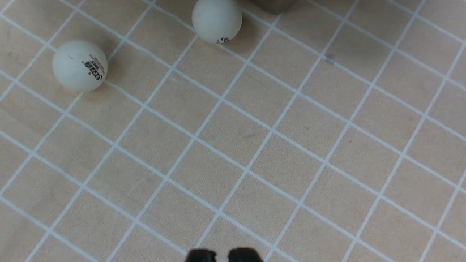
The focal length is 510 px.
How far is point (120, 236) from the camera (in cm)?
37.5
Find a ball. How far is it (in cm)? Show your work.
Location: (78, 60)
Edge pixels: (52, 66), (107, 66)
Apparent size = 107 - 52 = 55 px
True size ~ 3.9 cm
Distance = focal length * true size / apparent size = 510 * 3.9 / 55 = 36.2 cm
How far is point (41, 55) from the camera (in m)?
0.41
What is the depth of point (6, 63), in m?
0.41
